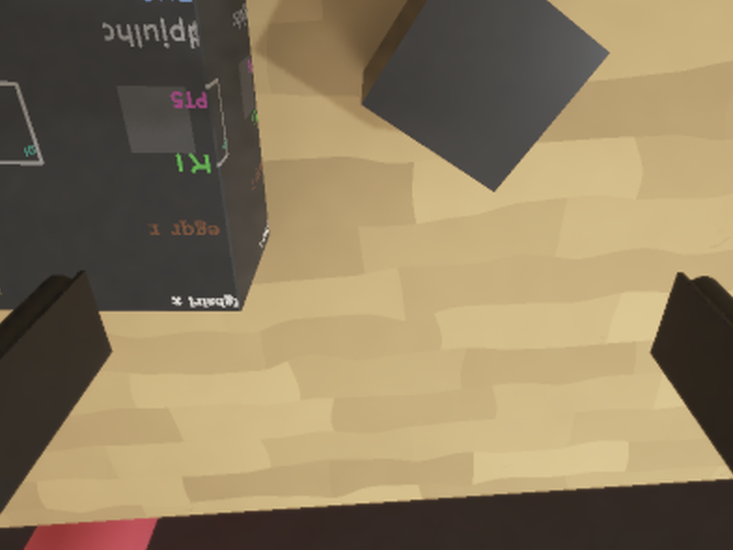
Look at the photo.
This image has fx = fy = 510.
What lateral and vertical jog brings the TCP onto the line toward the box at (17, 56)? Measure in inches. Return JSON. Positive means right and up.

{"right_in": -4, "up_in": 1}

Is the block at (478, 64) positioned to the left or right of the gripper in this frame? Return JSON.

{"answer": "right"}

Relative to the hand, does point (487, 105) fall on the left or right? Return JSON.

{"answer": "right"}

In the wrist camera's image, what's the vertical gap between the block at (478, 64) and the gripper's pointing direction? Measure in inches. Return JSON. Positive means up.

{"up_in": 1}

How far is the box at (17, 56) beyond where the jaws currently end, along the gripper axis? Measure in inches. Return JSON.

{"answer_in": 3}

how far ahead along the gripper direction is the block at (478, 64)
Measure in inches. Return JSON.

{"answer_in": 4}

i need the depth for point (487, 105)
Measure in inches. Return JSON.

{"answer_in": 7}

